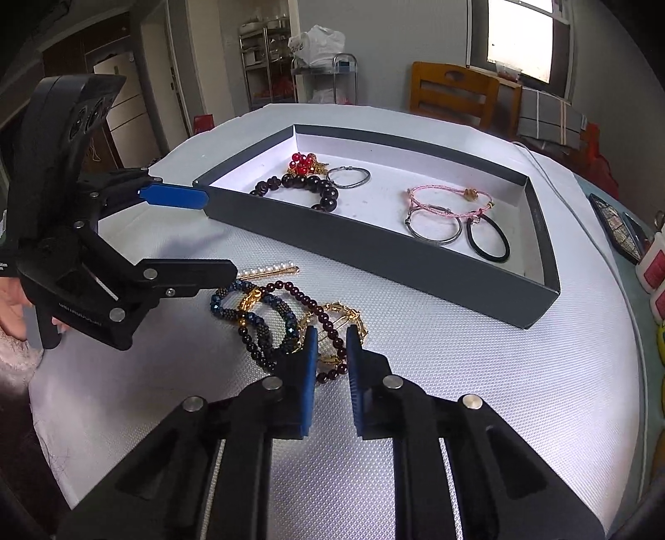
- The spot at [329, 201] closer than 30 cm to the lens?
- Yes
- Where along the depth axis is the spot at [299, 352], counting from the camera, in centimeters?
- 9.5 cm
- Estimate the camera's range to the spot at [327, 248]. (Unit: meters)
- 0.174 m
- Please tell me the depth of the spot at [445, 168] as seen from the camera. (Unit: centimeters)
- 24.1 cm
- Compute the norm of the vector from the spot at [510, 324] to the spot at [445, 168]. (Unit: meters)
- 0.182 m
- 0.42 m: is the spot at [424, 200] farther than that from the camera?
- No
